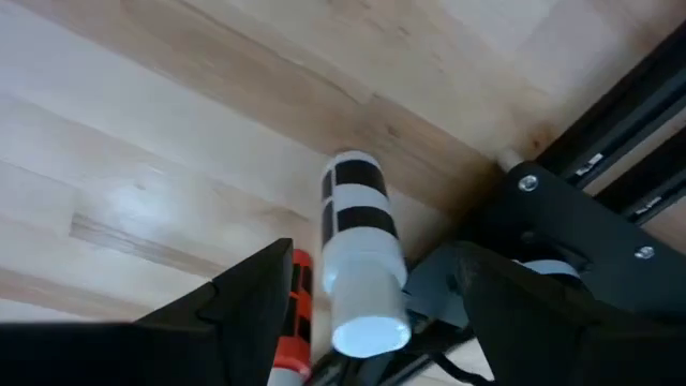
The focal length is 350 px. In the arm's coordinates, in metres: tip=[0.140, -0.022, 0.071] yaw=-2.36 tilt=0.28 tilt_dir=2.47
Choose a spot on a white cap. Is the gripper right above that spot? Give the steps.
White cap: at (372, 331)
Spot straight below the gripper: (359, 129)
Error right in the image ≈ -0.001 m
Error up in the image ≈ -0.029 m
Image right, in the arm's axes = (cos(yaw), sin(yaw)) = (cos(-2.36), sin(-2.36)) = (-0.710, -0.704)
Image up, in the arm's axes = (-sin(yaw), cos(yaw)) = (0.704, -0.710)
Move = error right * image right + error up * image up = -0.001 * (-0.710, -0.704) + (-0.029) * (0.704, -0.710) = (-0.020, 0.021) m
Target = tip + move = (0.140, -0.022) + (-0.020, 0.021) = (0.120, -0.001) m
Distance to move = sqrt((-0.020)^2 + 0.021^2) = 0.029 m
Lined up (within 0.02 m)? 0.029 >= 0.02, so no
